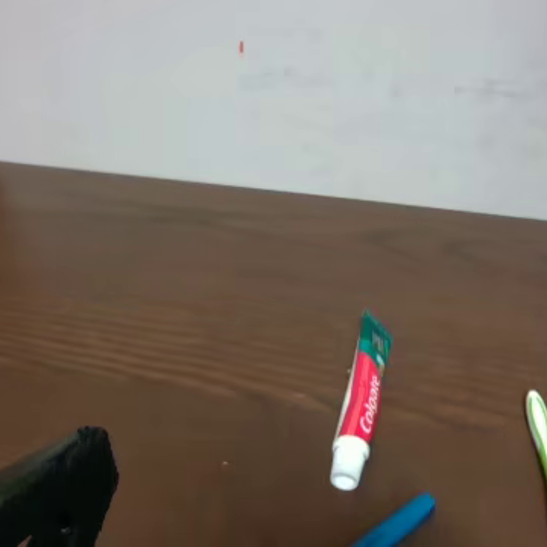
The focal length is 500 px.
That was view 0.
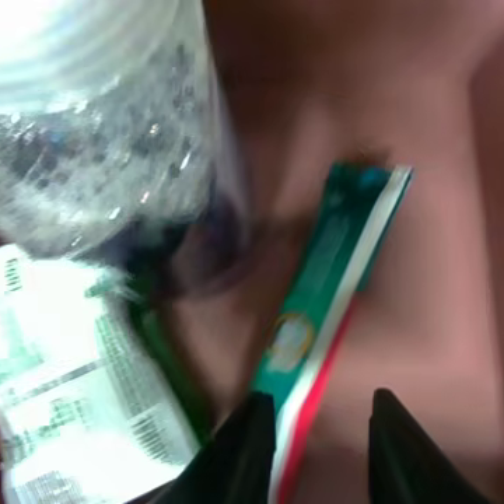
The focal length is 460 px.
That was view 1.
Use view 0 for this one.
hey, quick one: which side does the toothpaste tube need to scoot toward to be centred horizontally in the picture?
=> left
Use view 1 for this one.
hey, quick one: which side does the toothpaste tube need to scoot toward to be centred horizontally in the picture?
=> left
